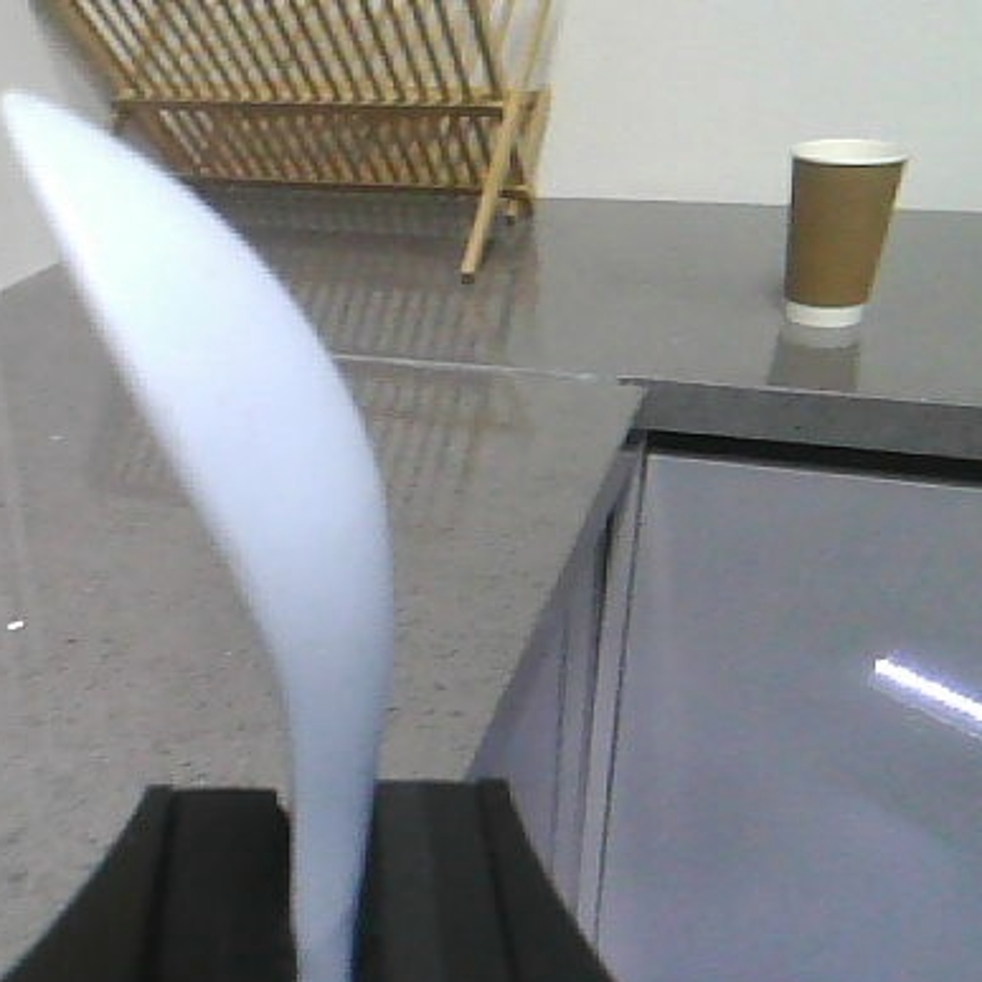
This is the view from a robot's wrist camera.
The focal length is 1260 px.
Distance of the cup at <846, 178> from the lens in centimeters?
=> 94.6 cm
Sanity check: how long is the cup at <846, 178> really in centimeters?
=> 14.3 cm
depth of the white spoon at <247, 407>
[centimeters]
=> 9.9 cm
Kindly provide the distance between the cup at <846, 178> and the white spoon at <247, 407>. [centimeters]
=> 97.2 cm
